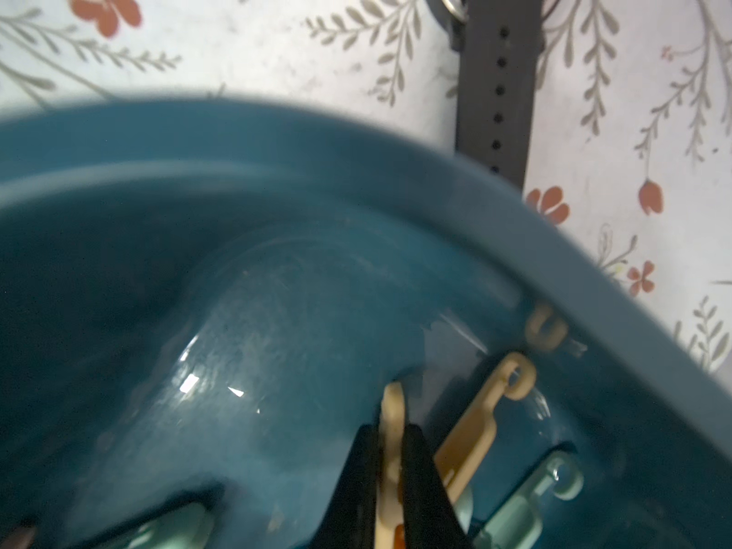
depth of the spot at pixel (530,18) -> Relative to the camera, the spot at pixel (530,18) sits at a depth of 7.3 cm.
depth of the whitish clothespin @ (393,404) -> Relative to the camera, the whitish clothespin @ (393,404) sits at a depth of 9.3 cm.
depth of the spot at pixel (721,229) -> Relative to the camera, the spot at pixel (721,229) sits at a depth of 10.0 cm.
depth of the spot at pixel (618,278) -> Relative to the camera, the spot at pixel (618,278) sits at a depth of 10.0 cm.
